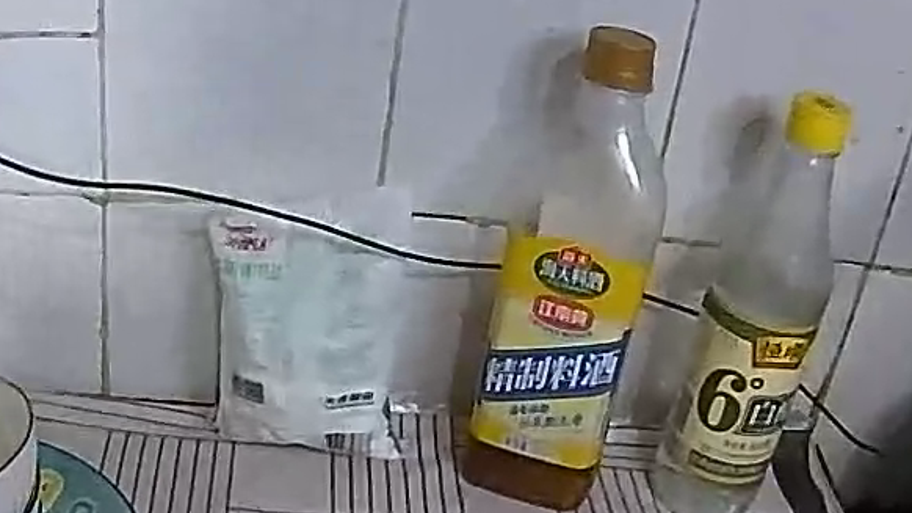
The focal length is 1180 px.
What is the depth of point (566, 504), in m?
0.632
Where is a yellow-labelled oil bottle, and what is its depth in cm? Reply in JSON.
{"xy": [568, 300], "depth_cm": 56.2}
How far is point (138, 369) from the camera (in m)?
0.686
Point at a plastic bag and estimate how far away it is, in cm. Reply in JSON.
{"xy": [315, 306], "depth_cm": 60.4}
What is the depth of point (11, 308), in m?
0.663
